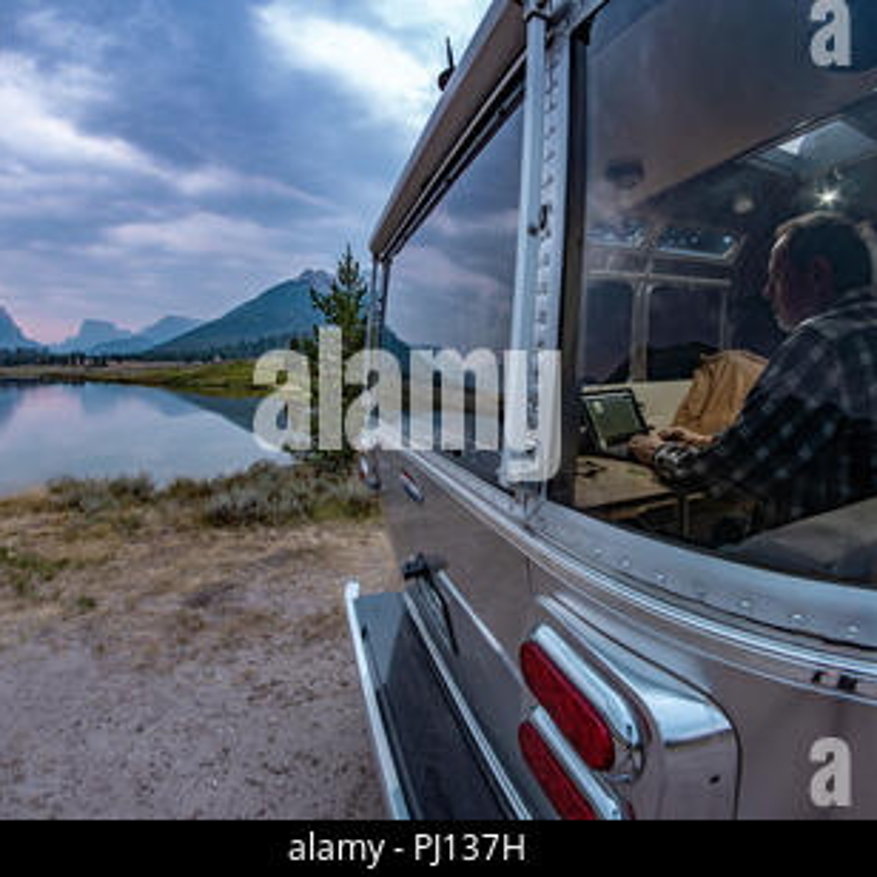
The man in plaid shirt appears at a camera distance of 1.67 meters.
